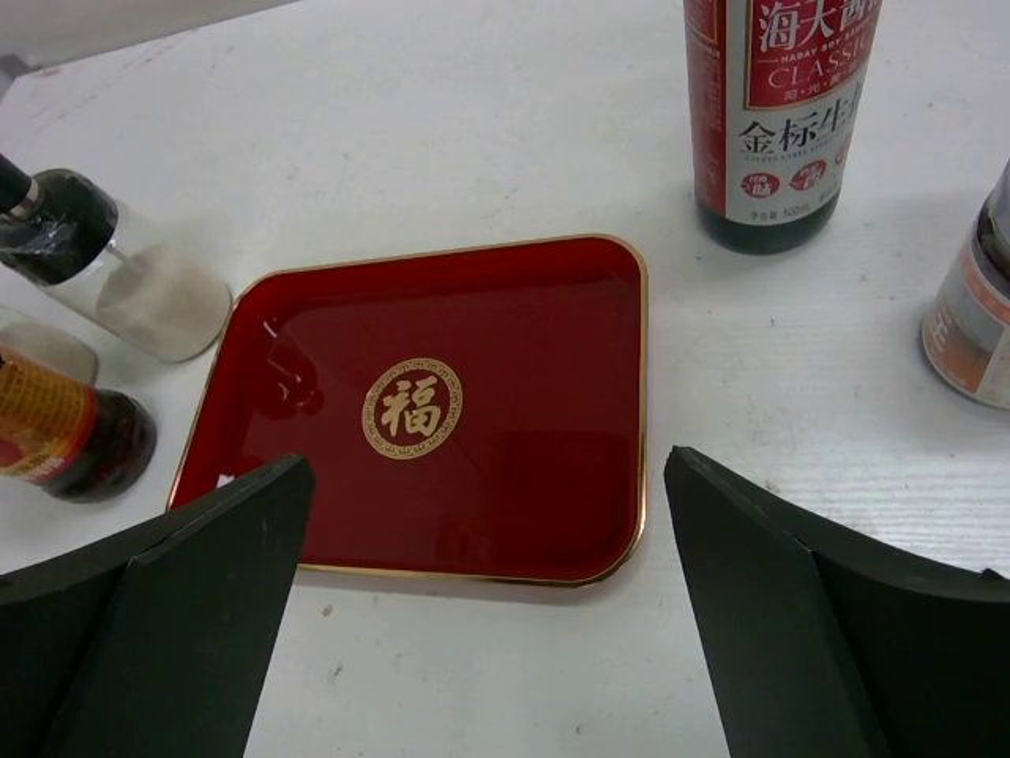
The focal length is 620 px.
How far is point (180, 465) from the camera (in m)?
0.323
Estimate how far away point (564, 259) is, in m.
0.315
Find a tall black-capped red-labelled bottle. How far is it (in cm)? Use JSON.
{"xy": [777, 67], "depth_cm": 20.3}
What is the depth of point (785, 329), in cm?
27.8
